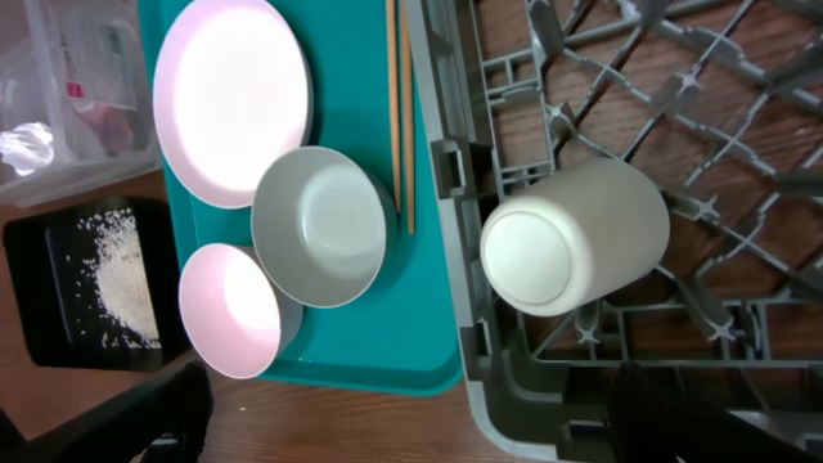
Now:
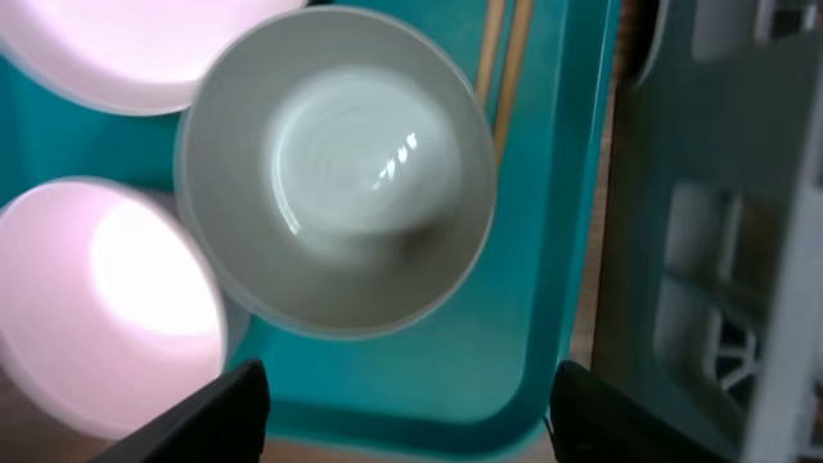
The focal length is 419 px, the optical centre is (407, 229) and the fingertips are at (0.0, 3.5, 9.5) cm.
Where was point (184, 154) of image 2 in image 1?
[251, 226]
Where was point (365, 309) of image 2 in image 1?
[340, 293]
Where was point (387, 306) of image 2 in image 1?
[347, 290]
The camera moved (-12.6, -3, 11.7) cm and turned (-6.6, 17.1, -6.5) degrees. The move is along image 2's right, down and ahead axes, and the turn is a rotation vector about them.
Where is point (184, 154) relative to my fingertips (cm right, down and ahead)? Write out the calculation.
Same point in image 1: (251, 226)
Lens distortion: small
With the camera's turn undone = (251, 226) rotated by (6.6, -17.1, 6.5) degrees = (87, 143)
Shift in x = 87 - 184 = -97 px
Pixels from centre = 87 - 407 = -320 px
Depth = (focal length * move right - pixels from centre * move ahead) / shift = (419 * (-12.6) - (-320) * 11.7) / (-97) = (-5279.4 - (-3744)) / (-97) = -1535.4 / (-97) = 15.8 cm
Right of the camera = (x - centre x) * depth / focal length = (184 - 407) * 15.8 / 419 = -8.4 cm
Down from the camera = (y - centre y) * depth / focal length = (154 - 229) * 15.8 / 419 = -2.8 cm
Offset = (right, down, depth) - fingertips = (-8.4, -2.8, 15.8) - (0.0, 3.5, 9.5) = (-8.4, -6.3, 6.3) cm
Is that point where the fingertips would close? no
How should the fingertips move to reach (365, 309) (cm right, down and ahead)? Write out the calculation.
Same point in image 1: (340, 293)
Lens distortion: small
With the camera's turn undone = (340, 293) rotated by (6.6, -17.1, 6.5) degrees = (198, 232)
Shift in x = 198 - 365 = -167 px
Pixels from centre = 198 - 407 = -209 px
Depth = (focal length * move right - pixels from centre * move ahead) / shift = (419 * (-12.6) - (-209) * 11.7) / (-167) = (-5279.4 - (-2445.3)) / (-167) = -2834.1 / (-167) = 17.0 cm
Right of the camera = (x - centre x) * depth / focal length = (365 - 407) * 17.0 / 419 = -1.7 cm
Down from the camera = (y - centre y) * depth / focal length = (309 - 229) * 17.0 / 419 = 3.2 cm
Offset = (right, down, depth) - fingertips = (-1.7, 3.2, 17.0) - (0.0, 3.5, 9.5) = (-1.7, -0.3, 7.5) cm
Is that point where the fingertips would close? no
